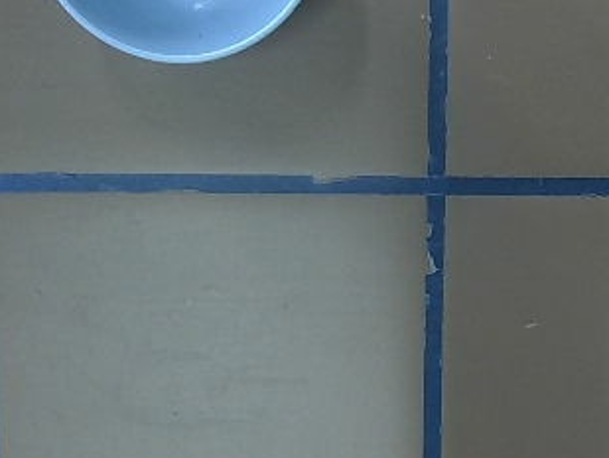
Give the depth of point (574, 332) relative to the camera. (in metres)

roughly 0.48 metres

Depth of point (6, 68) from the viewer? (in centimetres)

roughly 49 centimetres

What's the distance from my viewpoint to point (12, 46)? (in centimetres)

roughly 49 centimetres

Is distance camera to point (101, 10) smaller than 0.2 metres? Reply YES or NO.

NO

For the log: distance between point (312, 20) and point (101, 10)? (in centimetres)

roughly 10 centimetres

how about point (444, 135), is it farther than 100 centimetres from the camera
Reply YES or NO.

NO

